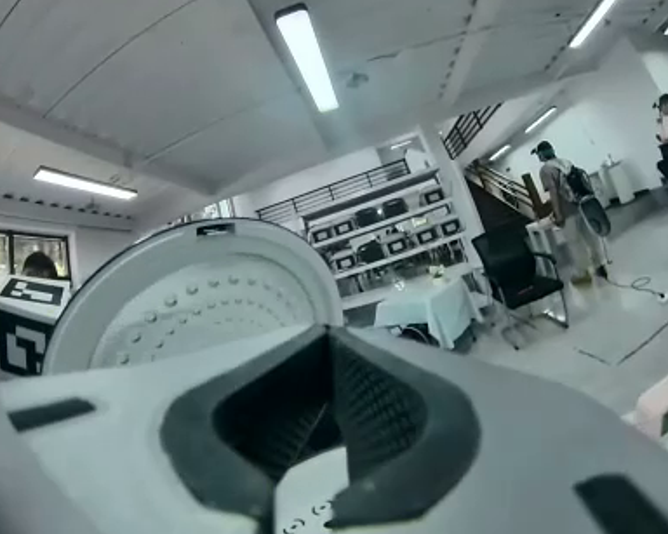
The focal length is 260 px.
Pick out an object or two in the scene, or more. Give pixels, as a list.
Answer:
- white inner plate (199, 315)

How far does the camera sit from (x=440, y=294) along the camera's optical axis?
2143 mm

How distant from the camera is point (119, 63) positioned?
44.66 inches

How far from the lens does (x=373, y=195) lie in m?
3.301

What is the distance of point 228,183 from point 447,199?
3.093 meters

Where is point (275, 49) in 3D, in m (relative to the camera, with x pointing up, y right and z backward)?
(1.628, -0.458, -1.532)

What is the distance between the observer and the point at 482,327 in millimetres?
2553

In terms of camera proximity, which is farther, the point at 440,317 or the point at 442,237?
the point at 442,237

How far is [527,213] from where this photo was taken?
461.2 centimetres

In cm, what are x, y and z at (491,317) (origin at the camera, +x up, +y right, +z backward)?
(-60.7, 168.4, -267.3)

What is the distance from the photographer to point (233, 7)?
3.140 feet

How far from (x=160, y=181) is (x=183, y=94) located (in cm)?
145.2

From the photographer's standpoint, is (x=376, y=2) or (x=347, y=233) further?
(x=347, y=233)

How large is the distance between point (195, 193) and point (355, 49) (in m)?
3.012

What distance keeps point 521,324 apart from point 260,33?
3217 mm

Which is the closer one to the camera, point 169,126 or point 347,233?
point 169,126

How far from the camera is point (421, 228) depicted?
3.008 m

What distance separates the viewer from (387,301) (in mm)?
2484
